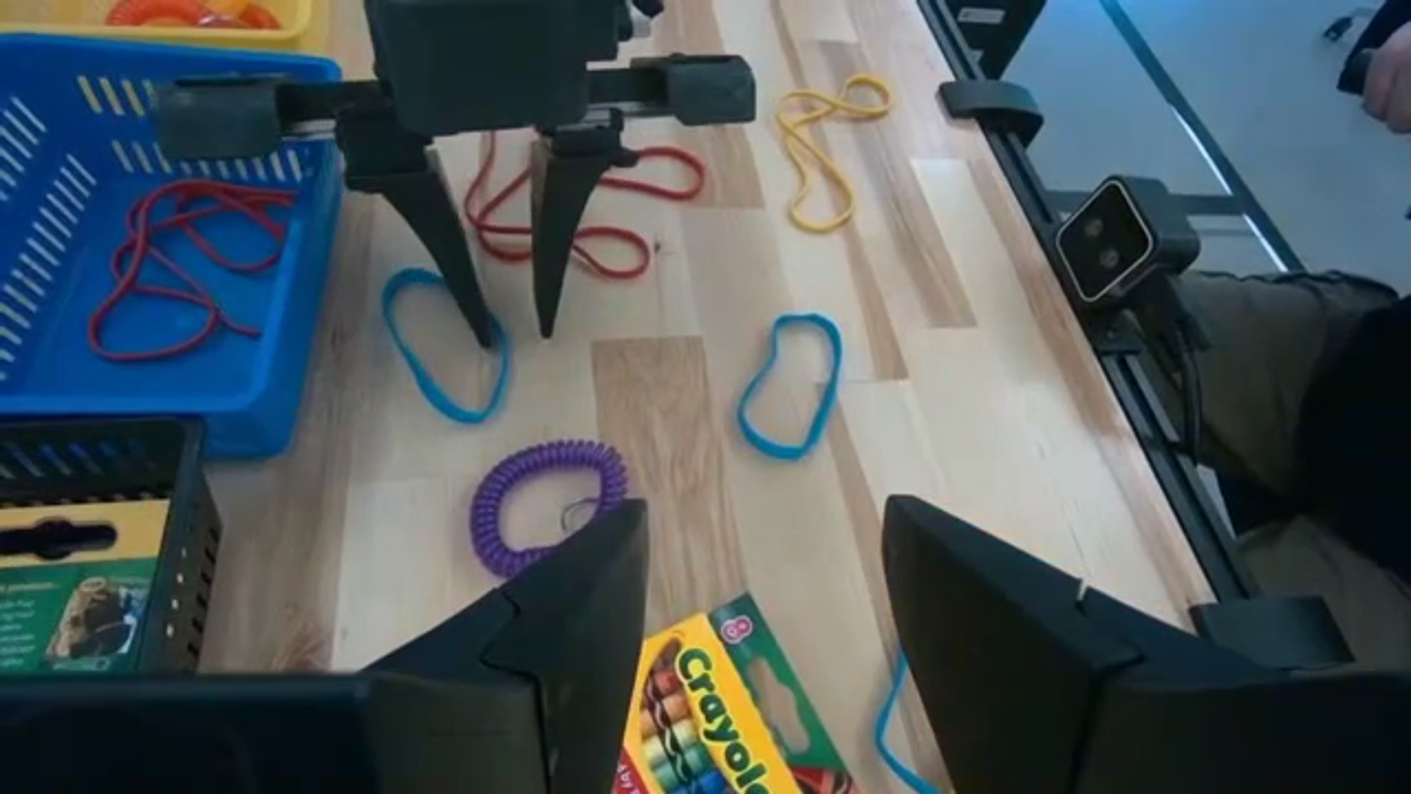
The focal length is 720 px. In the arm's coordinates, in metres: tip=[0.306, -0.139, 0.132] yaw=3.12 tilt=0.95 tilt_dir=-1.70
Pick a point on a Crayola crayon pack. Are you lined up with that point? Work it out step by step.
Crayola crayon pack: pixel (717, 706)
Going straight down, the gripper lands at: (682, 706)
Error right in the picture ~ 0.011 m
Error up in the picture ~ 0.000 m
Picture right, in the arm's axes = (cos(yaw), sin(yaw)) = (cos(3.12), sin(3.12)) = (-1.000, 0.022)
Picture up, in the arm's axes = (-sin(yaw), cos(yaw)) = (-0.022, -1.000)
Move = error right * picture right + error up * picture up = 0.011 * (-1.000, 0.022) + 0.000 * (-0.022, -1.000) = (-0.011, 0.000) m
Goal = tip + move = (0.306, -0.139) + (-0.011, 0.000) = (0.295, -0.139) m
Distance to move = sqrt((-0.011)**2 + 0.000**2) = 0.011 m
Lined up (within 0.02 m)? 0.011 < 0.02, so yes
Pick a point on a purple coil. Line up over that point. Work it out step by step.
Purple coil: pixel (547, 506)
Going straight down, the gripper lands at: (682, 706)
Error right in the picture ~ -0.048 m
Error up in the picture ~ 0.066 m
Picture right, in the arm's axes = (cos(yaw), sin(yaw)) = (cos(3.12), sin(3.12)) = (-1.000, 0.022)
Picture up, in the arm's axes = (-sin(yaw), cos(yaw)) = (-0.022, -1.000)
Move = error right * picture right + error up * picture up = -0.048 * (-1.000, 0.022) + 0.066 * (-0.022, -1.000) = (0.047, -0.067) m
Goal = tip + move = (0.306, -0.139) + (0.047, -0.067) = (0.353, -0.206) m
Distance to move = sqrt(0.047**2 + (-0.067)**2) = 0.082 m
Already lined up (within 0.02 m)? 0.082 >= 0.02, so no
